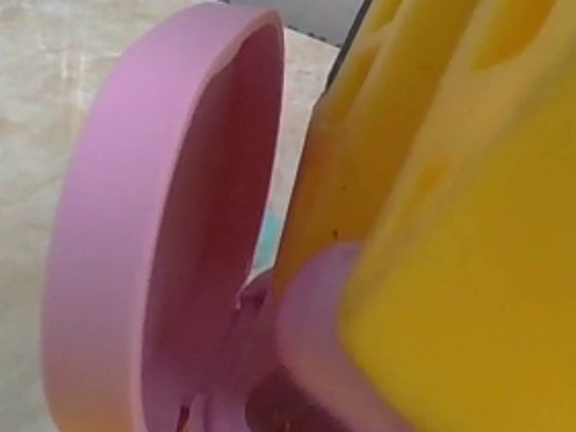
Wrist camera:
Depth-wise, of the surface at (328, 23) and the surface at (319, 385), the nearer is the surface at (319, 385).
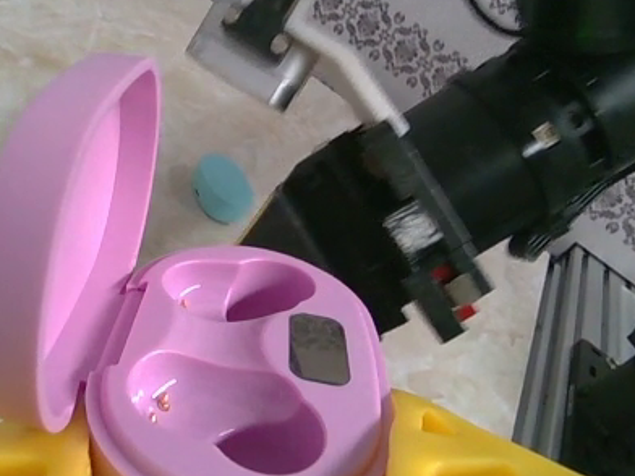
Depth-wise, of the surface at (478, 470) and the surface at (198, 165), the nearer is the surface at (478, 470).
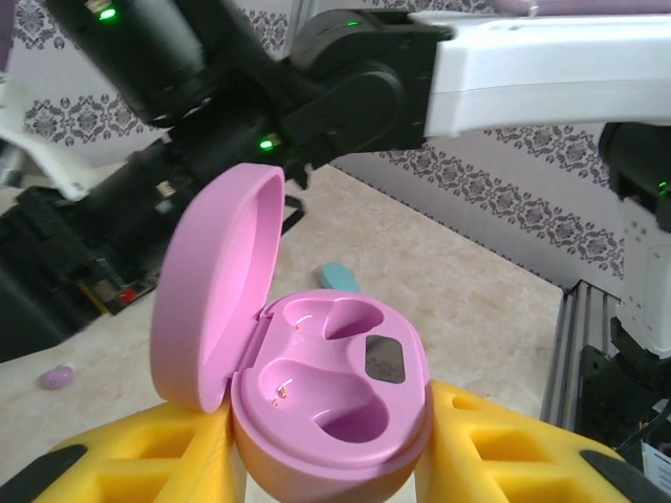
Depth-wise, of the surface at (536, 267) and the light blue earbud at (339, 277), the nearer is the light blue earbud at (339, 277).
